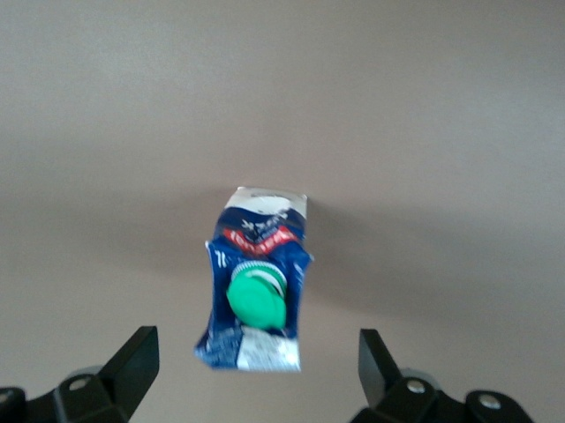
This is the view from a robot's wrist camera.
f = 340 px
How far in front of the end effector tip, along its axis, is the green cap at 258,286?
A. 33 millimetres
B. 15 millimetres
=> B. 15 millimetres
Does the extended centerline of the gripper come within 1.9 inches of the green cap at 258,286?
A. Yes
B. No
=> A. Yes
